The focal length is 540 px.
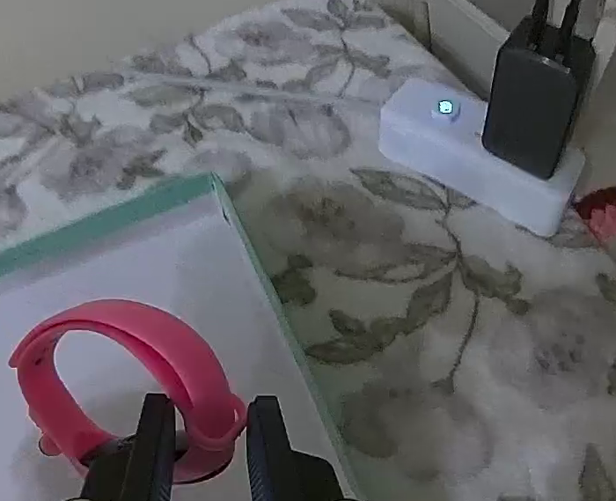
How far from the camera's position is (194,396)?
115 millimetres

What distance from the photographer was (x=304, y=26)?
40.6 cm

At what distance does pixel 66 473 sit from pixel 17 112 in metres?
0.298

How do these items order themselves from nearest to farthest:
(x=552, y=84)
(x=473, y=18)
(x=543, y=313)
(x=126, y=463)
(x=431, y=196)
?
(x=126, y=463)
(x=552, y=84)
(x=543, y=313)
(x=431, y=196)
(x=473, y=18)

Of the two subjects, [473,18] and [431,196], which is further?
[473,18]

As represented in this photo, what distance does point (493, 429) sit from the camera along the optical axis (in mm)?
210

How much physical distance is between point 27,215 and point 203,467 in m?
0.250

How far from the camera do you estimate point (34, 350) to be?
0.133 meters

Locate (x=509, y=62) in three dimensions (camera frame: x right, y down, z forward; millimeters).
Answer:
(92, -82, 219)

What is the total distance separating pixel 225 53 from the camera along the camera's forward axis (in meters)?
0.393

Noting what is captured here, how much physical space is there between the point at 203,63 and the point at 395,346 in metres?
0.262

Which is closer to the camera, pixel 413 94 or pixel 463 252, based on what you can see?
pixel 463 252

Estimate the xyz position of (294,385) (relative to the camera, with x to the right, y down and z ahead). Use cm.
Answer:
(-0.5, 5.7, 22.6)

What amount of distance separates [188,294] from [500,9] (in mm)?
478

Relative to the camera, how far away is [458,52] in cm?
46.5

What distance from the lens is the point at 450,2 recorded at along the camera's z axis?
43.0 centimetres

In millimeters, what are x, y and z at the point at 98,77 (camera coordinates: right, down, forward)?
(-161, -138, 389)

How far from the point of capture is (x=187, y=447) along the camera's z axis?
116 mm

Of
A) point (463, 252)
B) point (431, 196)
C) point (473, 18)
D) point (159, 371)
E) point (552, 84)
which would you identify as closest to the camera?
point (159, 371)

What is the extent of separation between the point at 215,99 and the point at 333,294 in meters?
0.174

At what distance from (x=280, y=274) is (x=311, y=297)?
2.0 cm

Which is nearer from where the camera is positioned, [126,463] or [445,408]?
[126,463]

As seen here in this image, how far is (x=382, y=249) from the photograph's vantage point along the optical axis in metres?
0.270
